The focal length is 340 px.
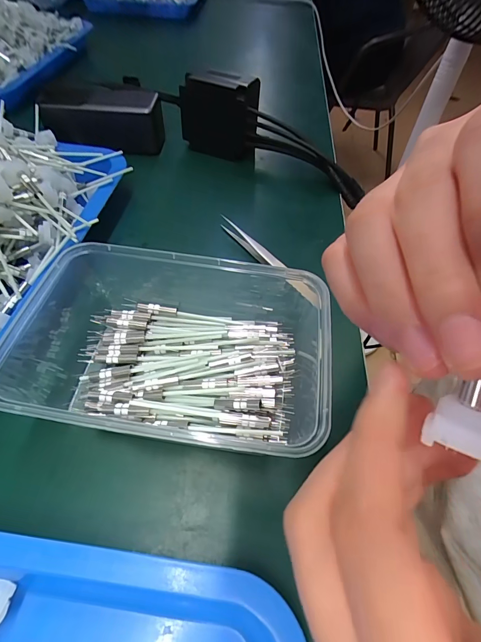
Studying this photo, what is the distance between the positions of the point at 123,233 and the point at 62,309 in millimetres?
99

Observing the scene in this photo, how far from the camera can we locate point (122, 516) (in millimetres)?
185

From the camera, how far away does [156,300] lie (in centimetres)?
24.5

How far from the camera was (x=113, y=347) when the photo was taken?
0.751ft

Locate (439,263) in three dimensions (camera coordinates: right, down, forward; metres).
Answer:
(0.045, -0.013, 0.077)

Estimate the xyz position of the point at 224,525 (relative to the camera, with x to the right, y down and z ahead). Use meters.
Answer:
(-0.009, 0.110, 0.184)

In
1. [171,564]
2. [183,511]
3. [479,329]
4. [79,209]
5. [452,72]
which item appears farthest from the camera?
[452,72]

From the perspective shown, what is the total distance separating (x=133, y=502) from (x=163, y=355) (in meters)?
0.088

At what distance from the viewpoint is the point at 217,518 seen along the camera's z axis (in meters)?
0.186

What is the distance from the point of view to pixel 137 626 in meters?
0.156

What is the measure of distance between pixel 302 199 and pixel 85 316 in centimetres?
25.9

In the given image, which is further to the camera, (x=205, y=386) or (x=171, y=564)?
(x=205, y=386)

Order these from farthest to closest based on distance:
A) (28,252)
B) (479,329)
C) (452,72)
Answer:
(452,72)
(28,252)
(479,329)

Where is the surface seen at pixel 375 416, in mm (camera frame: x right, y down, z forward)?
(34, 24, 86)

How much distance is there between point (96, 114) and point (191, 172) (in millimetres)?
115

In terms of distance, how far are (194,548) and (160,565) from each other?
3.3 centimetres

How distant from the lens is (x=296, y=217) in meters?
0.356

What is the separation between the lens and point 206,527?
0.183 metres

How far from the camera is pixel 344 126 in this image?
5.201ft

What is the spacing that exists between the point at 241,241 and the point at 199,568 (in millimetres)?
246

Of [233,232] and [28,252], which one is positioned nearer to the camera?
[28,252]

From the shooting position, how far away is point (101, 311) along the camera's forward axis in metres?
0.239
